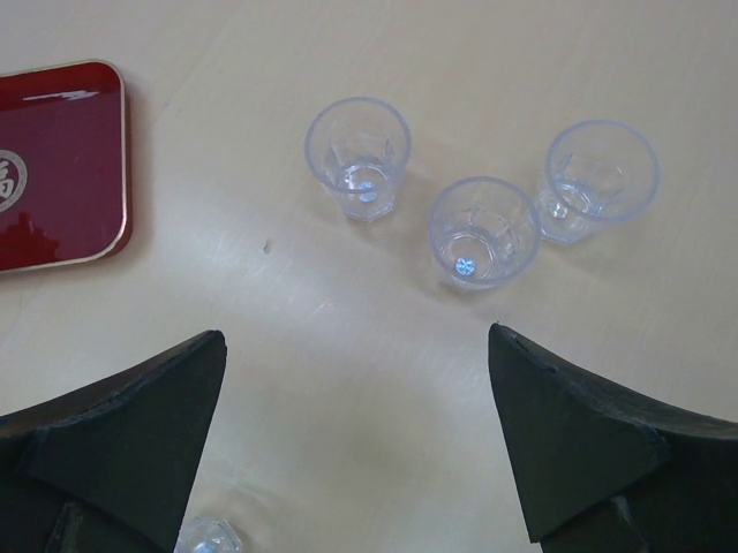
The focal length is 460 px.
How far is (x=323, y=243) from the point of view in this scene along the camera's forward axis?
330 millimetres

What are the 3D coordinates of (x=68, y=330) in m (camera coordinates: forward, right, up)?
(0.327, -0.220, -0.036)

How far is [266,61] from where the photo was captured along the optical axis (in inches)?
14.50

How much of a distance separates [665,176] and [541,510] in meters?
0.311

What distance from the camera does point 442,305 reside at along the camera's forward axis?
1.035ft

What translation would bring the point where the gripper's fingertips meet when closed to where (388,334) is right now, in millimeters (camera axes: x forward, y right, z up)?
(164, 17, -18)

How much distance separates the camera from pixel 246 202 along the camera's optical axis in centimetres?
34.1

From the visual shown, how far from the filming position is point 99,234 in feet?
1.105

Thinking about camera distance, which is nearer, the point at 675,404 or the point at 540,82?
the point at 675,404

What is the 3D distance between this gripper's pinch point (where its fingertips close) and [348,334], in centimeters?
16.7

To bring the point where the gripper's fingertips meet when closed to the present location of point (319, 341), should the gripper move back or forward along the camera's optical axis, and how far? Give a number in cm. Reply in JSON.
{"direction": "forward", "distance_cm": 16.6}

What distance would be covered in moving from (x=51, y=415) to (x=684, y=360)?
13.51 inches

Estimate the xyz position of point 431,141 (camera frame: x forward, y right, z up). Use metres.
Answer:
(0.343, 0.046, 0.105)

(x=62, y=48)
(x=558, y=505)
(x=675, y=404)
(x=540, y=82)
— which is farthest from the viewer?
(x=62, y=48)

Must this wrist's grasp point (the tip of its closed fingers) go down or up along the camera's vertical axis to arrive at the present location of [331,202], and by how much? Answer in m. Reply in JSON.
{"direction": "up", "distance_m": 0.077}

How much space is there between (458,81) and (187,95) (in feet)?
0.712

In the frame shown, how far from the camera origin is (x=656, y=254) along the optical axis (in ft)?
1.032

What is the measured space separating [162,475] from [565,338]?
269mm

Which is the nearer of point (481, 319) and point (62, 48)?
point (481, 319)

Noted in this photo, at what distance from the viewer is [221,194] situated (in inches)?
13.55

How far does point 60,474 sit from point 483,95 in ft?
1.165

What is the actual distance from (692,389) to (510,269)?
0.142 m

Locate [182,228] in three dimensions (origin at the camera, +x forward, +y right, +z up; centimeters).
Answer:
(34.0, -14.1, 3.8)

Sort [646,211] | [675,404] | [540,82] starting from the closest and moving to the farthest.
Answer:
1. [675,404]
2. [646,211]
3. [540,82]

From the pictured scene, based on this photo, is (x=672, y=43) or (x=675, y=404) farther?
(x=672, y=43)

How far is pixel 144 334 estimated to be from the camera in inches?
12.72

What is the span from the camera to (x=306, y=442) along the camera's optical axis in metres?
0.300
